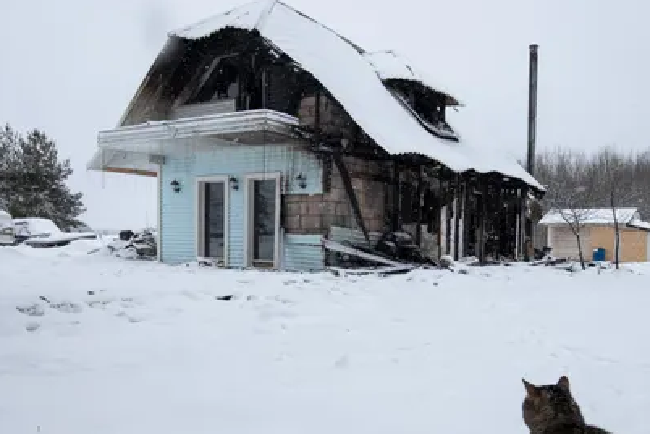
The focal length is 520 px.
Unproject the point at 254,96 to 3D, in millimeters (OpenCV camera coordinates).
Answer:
(-1719, -2916, 13131)

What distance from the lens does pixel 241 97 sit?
13191 mm

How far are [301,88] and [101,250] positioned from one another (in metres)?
8.07

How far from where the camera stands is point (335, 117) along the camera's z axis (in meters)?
12.4

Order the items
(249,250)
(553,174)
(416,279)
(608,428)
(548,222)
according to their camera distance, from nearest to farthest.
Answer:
(608,428) → (416,279) → (249,250) → (548,222) → (553,174)

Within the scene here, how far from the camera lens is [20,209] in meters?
36.6

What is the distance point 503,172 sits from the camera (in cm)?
1532

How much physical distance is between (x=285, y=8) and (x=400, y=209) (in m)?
5.83

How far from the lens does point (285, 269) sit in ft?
39.5

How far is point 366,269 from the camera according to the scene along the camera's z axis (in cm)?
1038

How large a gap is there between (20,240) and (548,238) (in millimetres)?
30688

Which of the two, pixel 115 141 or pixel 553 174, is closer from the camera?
pixel 115 141

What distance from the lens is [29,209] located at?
36.7 meters

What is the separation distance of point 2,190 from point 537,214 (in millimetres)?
34430

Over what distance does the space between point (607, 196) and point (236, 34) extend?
3840 cm

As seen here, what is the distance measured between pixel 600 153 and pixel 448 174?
47.0m

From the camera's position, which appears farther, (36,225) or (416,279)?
(36,225)

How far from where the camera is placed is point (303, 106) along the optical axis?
1243 centimetres

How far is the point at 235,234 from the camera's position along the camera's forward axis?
13.0 m

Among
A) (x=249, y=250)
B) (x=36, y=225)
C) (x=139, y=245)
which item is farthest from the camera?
(x=36, y=225)

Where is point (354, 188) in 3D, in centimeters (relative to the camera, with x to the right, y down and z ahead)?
(72, -65, 1256)

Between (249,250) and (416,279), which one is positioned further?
(249,250)

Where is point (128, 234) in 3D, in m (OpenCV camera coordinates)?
(-6.39, 0.59, 17.12)
